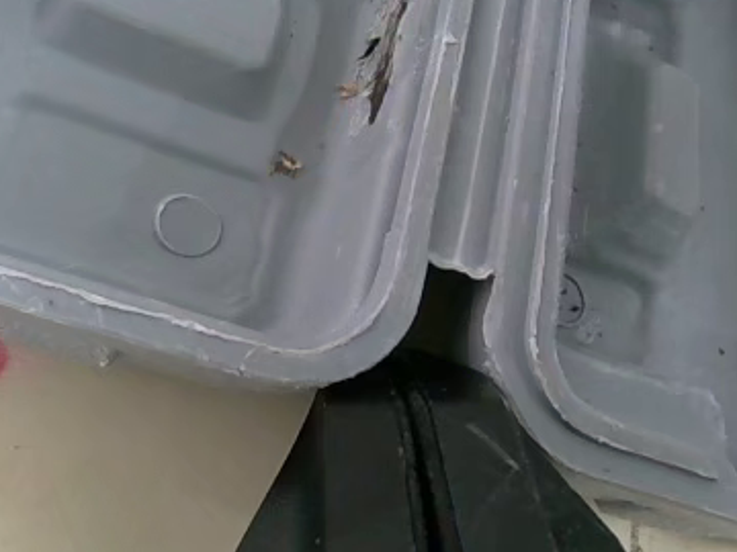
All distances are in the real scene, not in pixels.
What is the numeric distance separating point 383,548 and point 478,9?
0.210 ft

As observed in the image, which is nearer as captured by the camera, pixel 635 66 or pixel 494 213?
pixel 494 213

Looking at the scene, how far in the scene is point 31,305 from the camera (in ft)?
0.22

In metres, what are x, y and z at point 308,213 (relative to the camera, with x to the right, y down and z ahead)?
(-0.007, -0.007, 0.099)

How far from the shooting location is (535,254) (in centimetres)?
8.6

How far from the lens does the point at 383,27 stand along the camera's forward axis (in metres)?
0.10

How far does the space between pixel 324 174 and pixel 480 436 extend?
1.64 inches

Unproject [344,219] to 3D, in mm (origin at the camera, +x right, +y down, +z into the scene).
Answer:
(-3, -6, 91)

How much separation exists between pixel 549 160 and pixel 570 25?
2.0 cm

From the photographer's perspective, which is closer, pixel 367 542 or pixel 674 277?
pixel 367 542

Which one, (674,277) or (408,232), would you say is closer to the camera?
(408,232)

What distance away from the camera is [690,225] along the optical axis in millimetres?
117

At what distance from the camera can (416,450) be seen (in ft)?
0.24

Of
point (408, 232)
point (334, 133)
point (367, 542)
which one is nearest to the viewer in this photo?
point (367, 542)

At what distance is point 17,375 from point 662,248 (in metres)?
0.09

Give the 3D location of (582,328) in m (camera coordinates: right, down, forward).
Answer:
(0.029, 0.007, 0.113)

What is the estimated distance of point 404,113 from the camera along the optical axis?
3.55 inches

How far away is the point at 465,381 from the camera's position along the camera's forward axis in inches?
3.20

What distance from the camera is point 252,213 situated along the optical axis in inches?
3.93

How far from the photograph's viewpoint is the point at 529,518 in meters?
0.07

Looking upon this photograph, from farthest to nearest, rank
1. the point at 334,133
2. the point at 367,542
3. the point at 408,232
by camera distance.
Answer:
the point at 334,133, the point at 408,232, the point at 367,542

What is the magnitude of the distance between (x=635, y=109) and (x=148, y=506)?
87 millimetres

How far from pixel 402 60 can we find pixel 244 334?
4.1 centimetres
